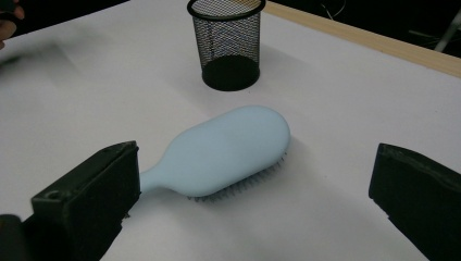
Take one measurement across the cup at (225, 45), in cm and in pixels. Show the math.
Actual size ≈ 7.6 cm
Edge pixels: (197, 45), (259, 45)
Size in pixels = 259 − 197 = 62 px
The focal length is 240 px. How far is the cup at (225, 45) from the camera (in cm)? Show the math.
Distance from the camera = focal length × actual size ÷ size in pixels = 240 × 7.6 ÷ 62 = 29.4 cm
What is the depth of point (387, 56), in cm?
34.2
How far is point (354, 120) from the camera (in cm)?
26.3
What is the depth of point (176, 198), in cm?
21.9
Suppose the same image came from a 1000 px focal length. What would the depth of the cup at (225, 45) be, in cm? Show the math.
Distance from the camera = focal length × actual size ÷ size in pixels = 1000 × 7.6 ÷ 62 = 122.6 cm
